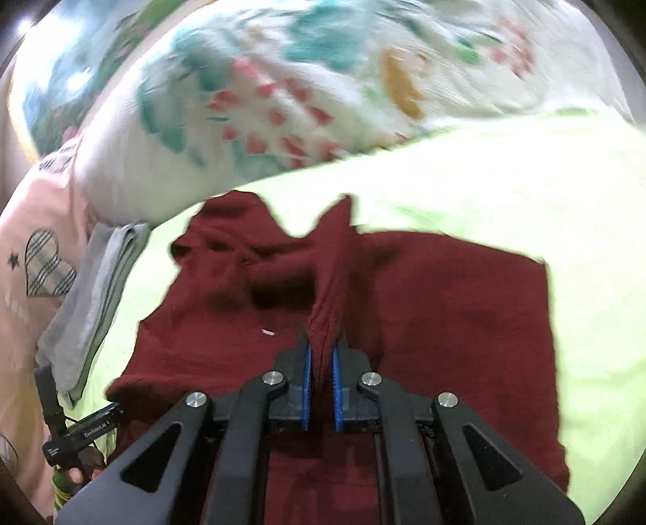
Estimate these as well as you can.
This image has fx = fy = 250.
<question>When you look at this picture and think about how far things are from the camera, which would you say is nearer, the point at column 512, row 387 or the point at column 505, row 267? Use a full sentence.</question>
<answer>Of the two, the point at column 512, row 387 and the point at column 505, row 267, the one nearest the camera is the point at column 512, row 387.</answer>
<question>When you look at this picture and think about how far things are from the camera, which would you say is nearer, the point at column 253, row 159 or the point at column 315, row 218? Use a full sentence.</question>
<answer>Of the two, the point at column 253, row 159 and the point at column 315, row 218, the one nearest the camera is the point at column 315, row 218.</answer>
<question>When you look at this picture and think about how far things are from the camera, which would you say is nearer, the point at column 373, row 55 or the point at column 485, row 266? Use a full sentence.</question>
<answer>Of the two, the point at column 373, row 55 and the point at column 485, row 266, the one nearest the camera is the point at column 485, row 266.</answer>
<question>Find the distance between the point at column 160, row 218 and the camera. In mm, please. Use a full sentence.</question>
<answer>The point at column 160, row 218 is at a depth of 508 millimeters.</answer>
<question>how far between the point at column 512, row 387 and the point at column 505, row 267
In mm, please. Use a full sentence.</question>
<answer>The direct distance between the point at column 512, row 387 and the point at column 505, row 267 works out to 91 millimeters.</answer>
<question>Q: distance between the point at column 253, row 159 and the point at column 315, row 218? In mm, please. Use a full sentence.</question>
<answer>Measured in 3D, the distance from the point at column 253, row 159 to the point at column 315, row 218 is 204 millimeters.</answer>
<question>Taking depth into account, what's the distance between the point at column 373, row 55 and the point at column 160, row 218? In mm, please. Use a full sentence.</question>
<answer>A string stretched from the point at column 373, row 55 to the point at column 160, row 218 would measure 565 millimeters.</answer>
